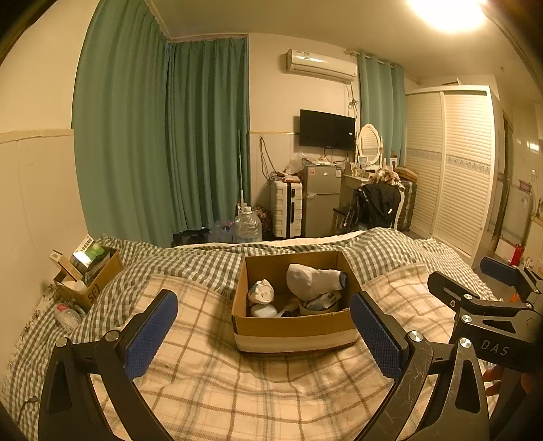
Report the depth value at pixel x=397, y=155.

93.3 inches

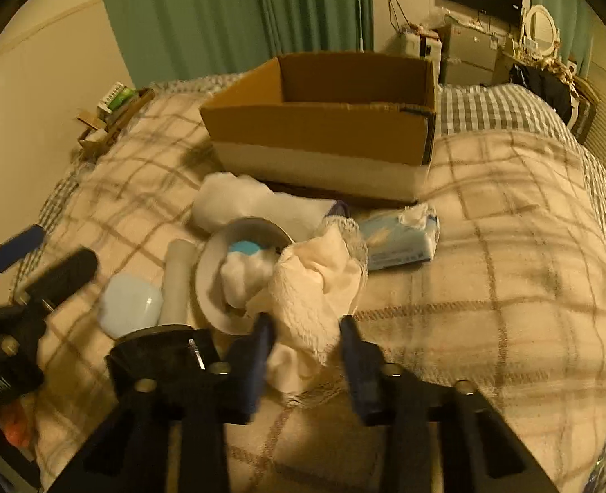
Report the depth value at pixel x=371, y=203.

9.0 inches

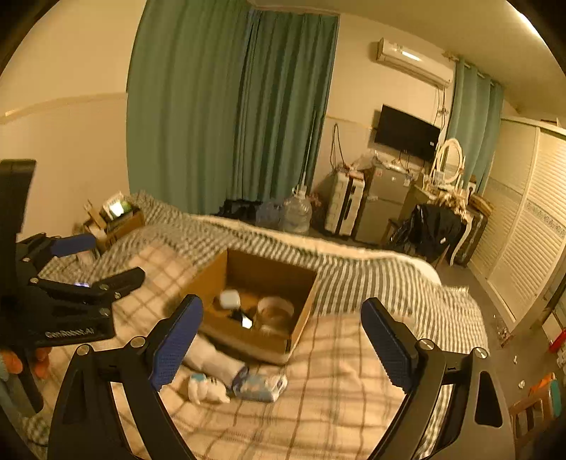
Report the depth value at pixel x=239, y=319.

16.2 inches

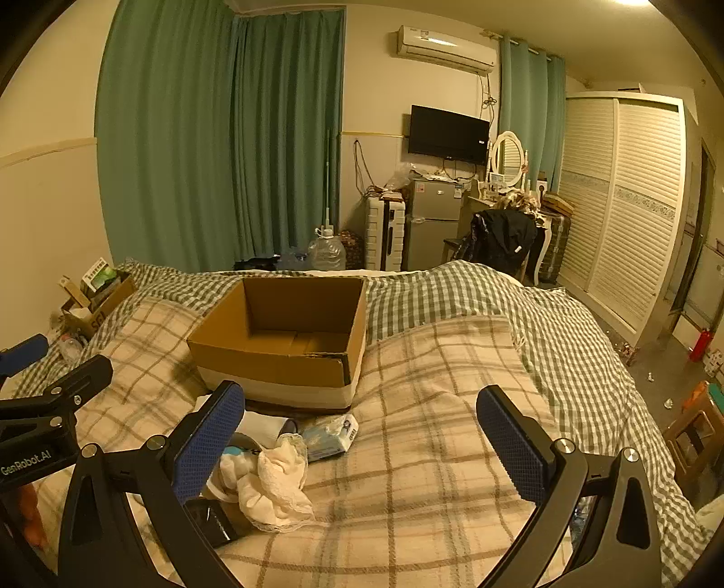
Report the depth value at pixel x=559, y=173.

83.0 inches

